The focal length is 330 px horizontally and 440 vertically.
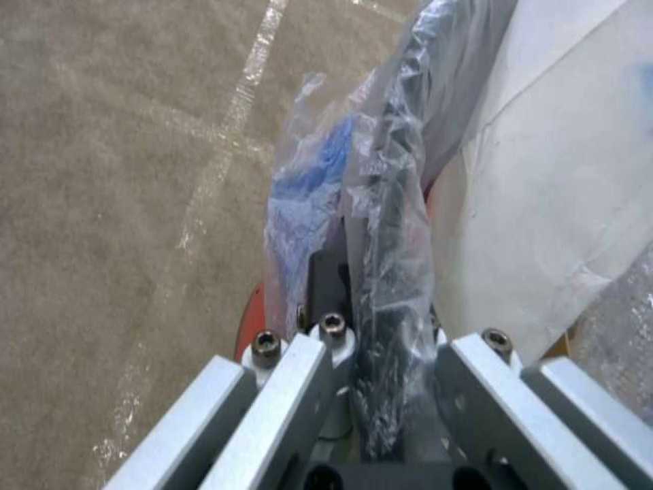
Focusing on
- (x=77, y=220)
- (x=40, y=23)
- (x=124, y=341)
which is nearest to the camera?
(x=124, y=341)

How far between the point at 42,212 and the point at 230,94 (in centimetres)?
36.9

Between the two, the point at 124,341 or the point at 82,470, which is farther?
the point at 124,341

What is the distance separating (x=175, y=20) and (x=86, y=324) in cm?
57.2

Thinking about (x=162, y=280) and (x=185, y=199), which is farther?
(x=185, y=199)

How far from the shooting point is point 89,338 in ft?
1.43

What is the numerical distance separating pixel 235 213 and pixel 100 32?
1.466 ft

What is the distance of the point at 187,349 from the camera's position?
0.46 meters

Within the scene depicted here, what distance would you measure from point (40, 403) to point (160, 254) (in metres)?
0.20

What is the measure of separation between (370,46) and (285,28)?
23.8 cm

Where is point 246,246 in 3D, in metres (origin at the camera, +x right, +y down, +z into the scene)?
(-0.134, 0.005, 0.555)

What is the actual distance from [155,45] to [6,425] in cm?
58.5

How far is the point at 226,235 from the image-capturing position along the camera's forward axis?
0.55 meters

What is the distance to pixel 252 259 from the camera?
546mm

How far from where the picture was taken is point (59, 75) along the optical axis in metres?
0.61

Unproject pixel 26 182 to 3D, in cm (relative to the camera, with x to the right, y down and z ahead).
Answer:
(-46.6, -6.9, 50.7)

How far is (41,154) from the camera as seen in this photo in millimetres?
534

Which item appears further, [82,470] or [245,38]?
[245,38]

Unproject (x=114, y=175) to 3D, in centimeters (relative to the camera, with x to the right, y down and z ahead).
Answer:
(-35.7, -8.4, 55.1)

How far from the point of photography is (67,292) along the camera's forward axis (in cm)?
45.3

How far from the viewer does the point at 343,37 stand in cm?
90.7

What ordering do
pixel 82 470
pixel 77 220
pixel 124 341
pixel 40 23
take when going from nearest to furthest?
pixel 82 470 → pixel 124 341 → pixel 77 220 → pixel 40 23

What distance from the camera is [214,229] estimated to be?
21.76 inches
